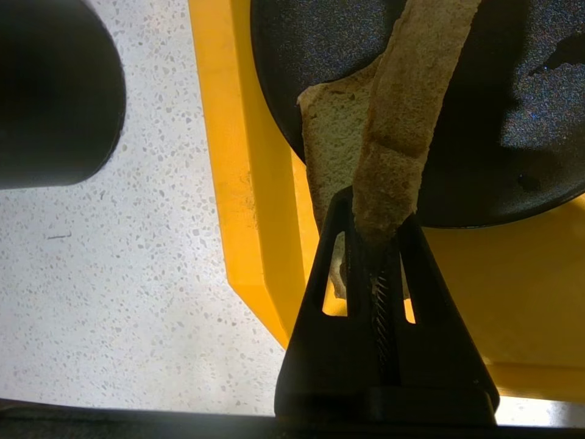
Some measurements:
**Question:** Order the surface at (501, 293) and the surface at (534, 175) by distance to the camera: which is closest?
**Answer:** The surface at (534, 175)

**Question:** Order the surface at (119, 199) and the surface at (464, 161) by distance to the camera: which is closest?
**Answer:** The surface at (464, 161)

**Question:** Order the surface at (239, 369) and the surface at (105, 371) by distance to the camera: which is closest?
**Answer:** The surface at (239, 369)

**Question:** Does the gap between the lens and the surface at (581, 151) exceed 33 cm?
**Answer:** Nope

